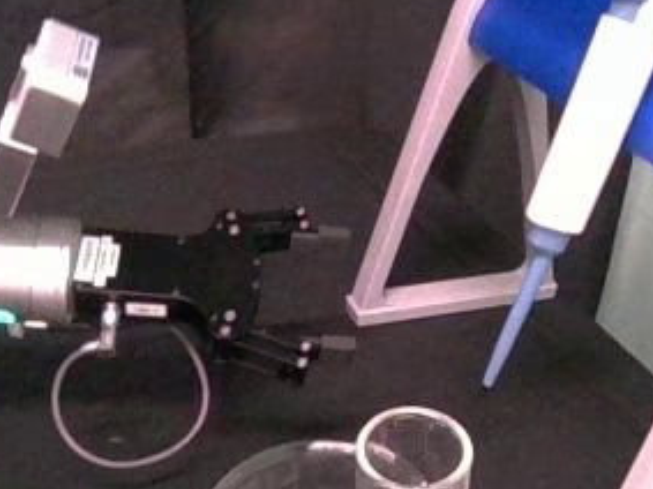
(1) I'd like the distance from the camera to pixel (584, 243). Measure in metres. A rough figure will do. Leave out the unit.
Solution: 1.02
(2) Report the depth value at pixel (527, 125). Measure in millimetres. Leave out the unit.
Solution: 616
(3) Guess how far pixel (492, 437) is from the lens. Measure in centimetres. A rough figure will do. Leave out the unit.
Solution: 56
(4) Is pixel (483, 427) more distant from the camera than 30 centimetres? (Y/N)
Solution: Y.
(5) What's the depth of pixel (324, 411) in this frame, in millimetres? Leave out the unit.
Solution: 562
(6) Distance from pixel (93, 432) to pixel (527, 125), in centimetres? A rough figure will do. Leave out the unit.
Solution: 34
